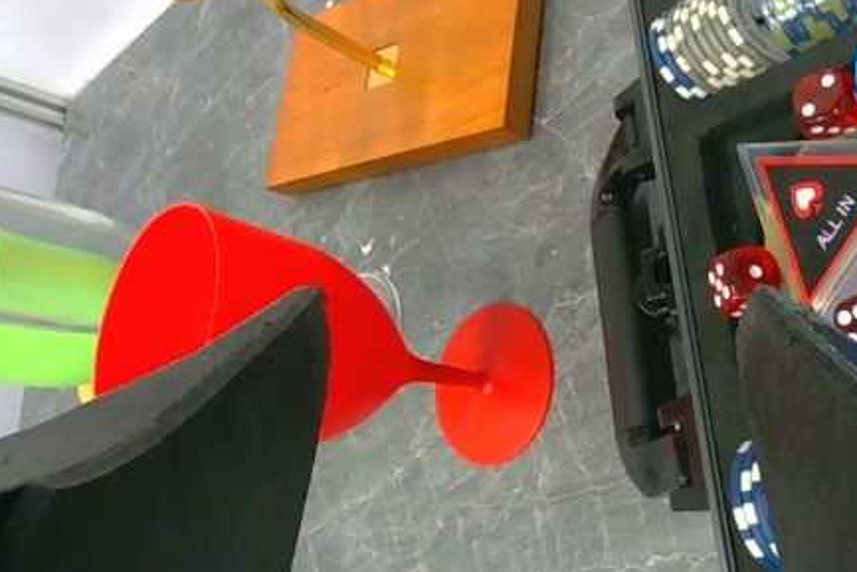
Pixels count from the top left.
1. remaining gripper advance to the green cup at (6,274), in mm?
113
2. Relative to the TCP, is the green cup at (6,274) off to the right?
No
